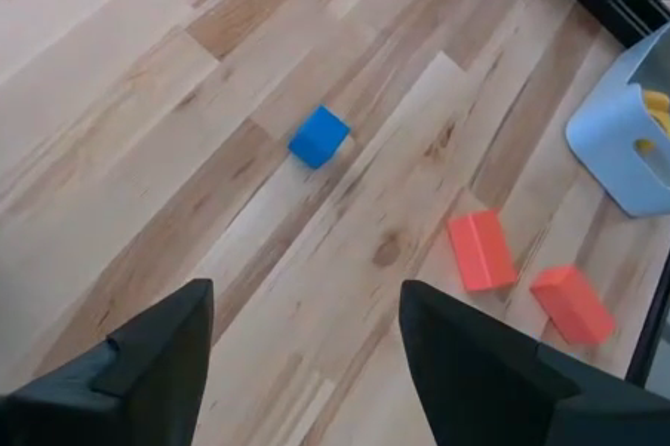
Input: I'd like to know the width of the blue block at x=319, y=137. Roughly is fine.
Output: 0.04 m
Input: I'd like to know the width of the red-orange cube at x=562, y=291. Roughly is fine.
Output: 0.04 m
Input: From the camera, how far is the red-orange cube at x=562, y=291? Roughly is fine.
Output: 0.39 m
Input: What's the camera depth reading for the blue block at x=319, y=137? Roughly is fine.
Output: 0.35 m
